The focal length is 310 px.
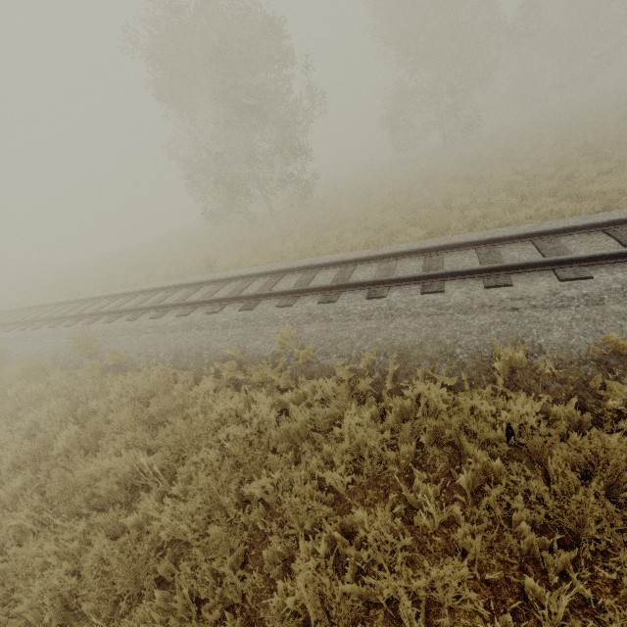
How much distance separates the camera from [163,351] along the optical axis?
7461mm

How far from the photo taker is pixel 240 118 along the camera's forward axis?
53.2 ft

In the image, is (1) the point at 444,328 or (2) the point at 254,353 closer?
(1) the point at 444,328

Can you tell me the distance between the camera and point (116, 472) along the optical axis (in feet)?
15.3

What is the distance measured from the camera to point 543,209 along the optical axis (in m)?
8.88

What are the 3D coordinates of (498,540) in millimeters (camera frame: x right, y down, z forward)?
(1744, 2142, 2961)

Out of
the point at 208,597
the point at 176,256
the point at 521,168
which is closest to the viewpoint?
the point at 208,597

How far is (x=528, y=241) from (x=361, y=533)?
22.2 ft

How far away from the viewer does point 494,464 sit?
3.24m

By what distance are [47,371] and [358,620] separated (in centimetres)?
965

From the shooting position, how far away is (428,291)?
5.94m

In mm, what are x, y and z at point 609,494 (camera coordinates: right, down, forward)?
(2825, 1723, 2988)

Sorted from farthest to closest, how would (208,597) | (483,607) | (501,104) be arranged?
(501,104)
(208,597)
(483,607)

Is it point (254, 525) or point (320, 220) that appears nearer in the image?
point (254, 525)

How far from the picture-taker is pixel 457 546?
301 cm

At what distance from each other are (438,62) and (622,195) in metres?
23.8

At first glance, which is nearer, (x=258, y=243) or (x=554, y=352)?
(x=554, y=352)

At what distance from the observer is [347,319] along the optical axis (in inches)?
245

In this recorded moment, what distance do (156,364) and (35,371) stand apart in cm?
419

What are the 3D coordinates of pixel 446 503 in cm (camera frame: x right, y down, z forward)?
(142, 203, 337)
